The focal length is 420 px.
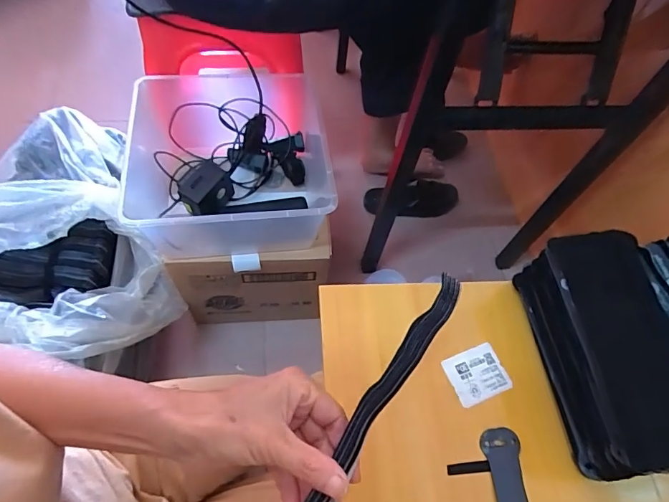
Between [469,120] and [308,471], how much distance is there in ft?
1.84

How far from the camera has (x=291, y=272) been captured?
30.06 inches

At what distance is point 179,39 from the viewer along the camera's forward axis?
77.0 cm

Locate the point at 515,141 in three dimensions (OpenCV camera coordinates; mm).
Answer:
(505, -306, 1177)

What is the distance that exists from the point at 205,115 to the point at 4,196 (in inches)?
13.16

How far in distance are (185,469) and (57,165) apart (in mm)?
627

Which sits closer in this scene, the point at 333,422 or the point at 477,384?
the point at 333,422

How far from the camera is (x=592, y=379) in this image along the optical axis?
0.38 metres

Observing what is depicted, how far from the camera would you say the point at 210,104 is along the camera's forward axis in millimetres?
739

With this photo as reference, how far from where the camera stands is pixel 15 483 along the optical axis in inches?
9.82

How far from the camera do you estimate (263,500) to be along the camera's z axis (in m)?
0.51

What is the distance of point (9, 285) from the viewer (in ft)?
2.19

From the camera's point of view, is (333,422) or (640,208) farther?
(640,208)

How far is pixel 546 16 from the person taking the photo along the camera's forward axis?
120.0cm

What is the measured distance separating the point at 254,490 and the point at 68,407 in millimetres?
312

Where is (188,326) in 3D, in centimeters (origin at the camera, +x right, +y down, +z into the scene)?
(-31.2, 16.2, 90.2)

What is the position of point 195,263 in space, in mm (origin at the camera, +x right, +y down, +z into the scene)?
(-233, 21, 704)

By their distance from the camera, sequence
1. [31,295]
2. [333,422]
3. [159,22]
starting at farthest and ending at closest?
1. [159,22]
2. [31,295]
3. [333,422]

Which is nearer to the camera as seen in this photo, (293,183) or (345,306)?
(345,306)

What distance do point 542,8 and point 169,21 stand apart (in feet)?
3.34

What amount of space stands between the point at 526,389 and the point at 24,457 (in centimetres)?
43.1

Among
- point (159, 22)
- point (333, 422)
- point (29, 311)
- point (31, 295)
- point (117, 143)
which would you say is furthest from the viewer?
point (117, 143)

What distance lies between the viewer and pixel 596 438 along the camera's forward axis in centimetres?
36.8
